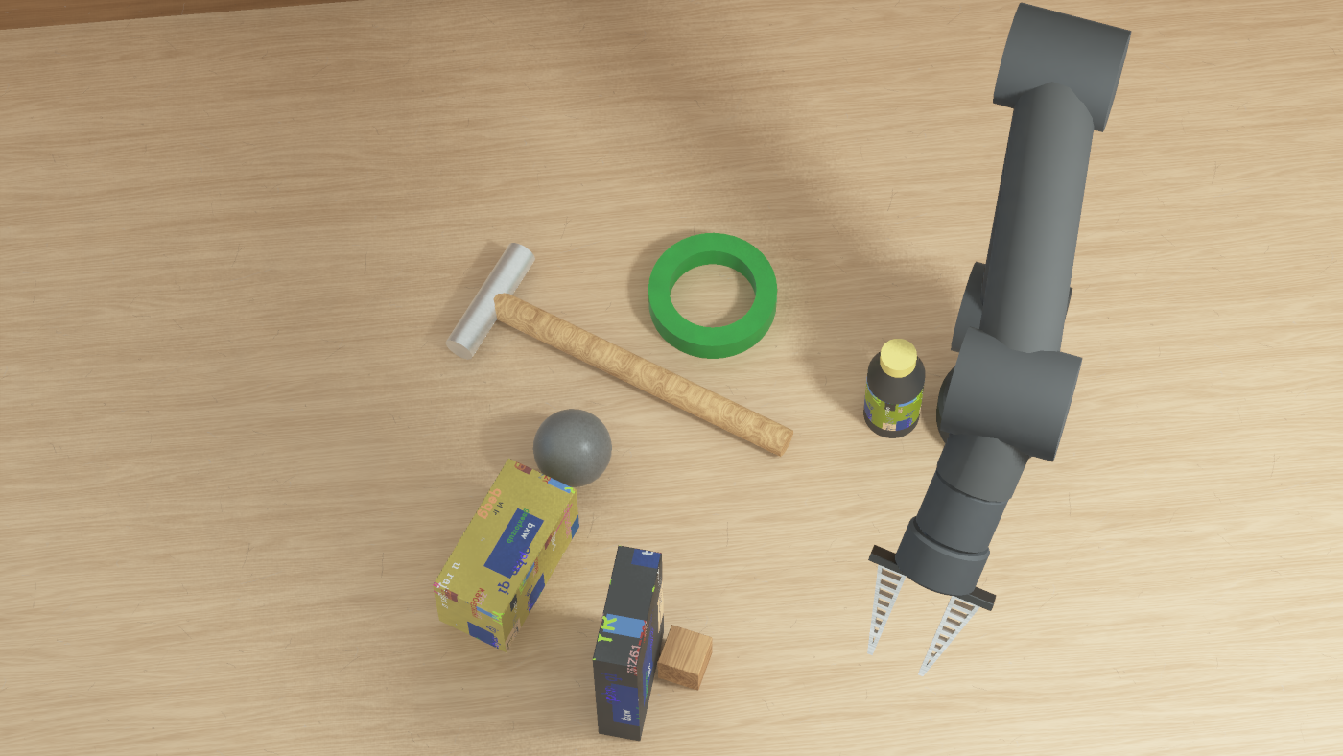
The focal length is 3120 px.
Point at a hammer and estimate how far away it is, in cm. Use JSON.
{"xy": [600, 353], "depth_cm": 268.5}
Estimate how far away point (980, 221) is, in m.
2.770
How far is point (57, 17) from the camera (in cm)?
286.1
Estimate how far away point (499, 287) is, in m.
2.713
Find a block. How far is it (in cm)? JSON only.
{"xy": [685, 657], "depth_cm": 254.5}
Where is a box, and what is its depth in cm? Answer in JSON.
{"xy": [628, 643], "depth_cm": 241.3}
